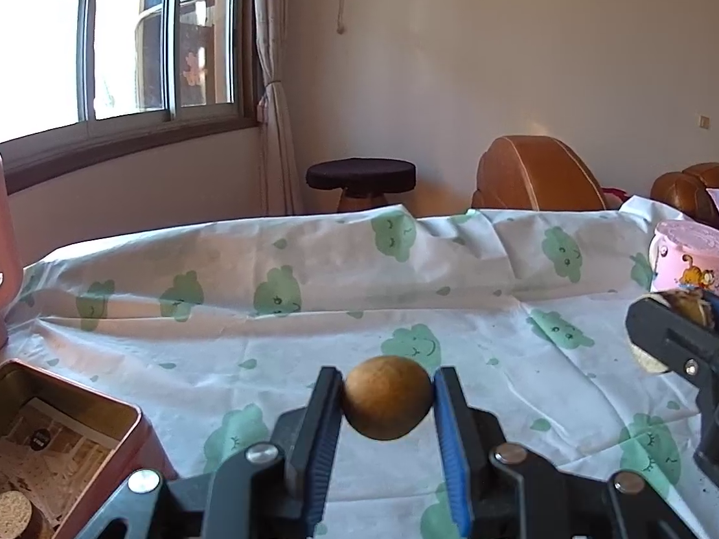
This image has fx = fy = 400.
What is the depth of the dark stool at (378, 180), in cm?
206.5
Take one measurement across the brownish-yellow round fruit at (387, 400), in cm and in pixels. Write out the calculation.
Actual size ≈ 2.5 cm
Edge pixels: (387, 355), (387, 440)
Size in pixels = 440 - 355 = 85 px
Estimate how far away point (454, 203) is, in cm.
244.7
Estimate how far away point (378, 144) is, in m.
2.367
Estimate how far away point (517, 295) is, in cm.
36.0
